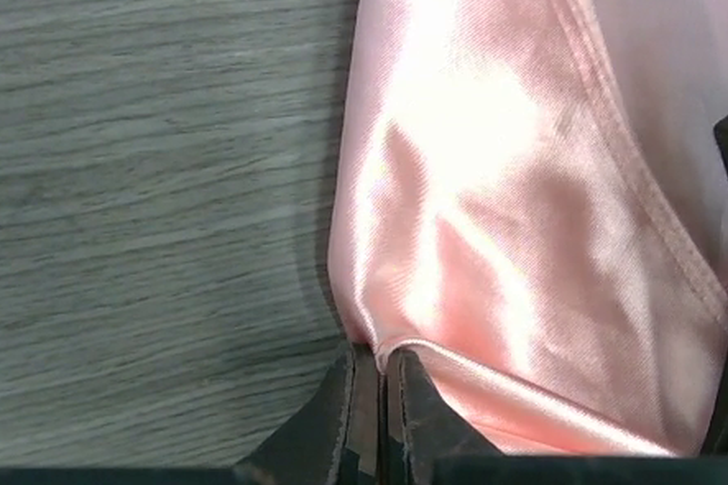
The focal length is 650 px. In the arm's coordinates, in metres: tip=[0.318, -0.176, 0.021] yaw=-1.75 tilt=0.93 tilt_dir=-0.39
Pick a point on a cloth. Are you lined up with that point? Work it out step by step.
Cloth: at (511, 242)
Going straight down, the gripper lands at: (373, 364)
Offset right in the picture ≈ 0.035 m
Offset up in the picture ≈ 0.031 m
Picture right, in the arm's axes = (cos(yaw), sin(yaw)) = (cos(-1.75), sin(-1.75)) = (-0.178, -0.984)
Picture up, in the arm's axes = (-sin(yaw), cos(yaw)) = (0.984, -0.178)
Move = offset right · picture right + offset up · picture up = 0.035 · (-0.178, -0.984) + 0.031 · (0.984, -0.178) = (0.024, -0.040) m
Goal = tip + move = (0.318, -0.176) + (0.024, -0.040) = (0.342, -0.216) m
Distance to move = √(0.024² + (-0.040)²) = 0.047 m
Lined up (within 0.02 m)? 0.047 ≥ 0.02, so no
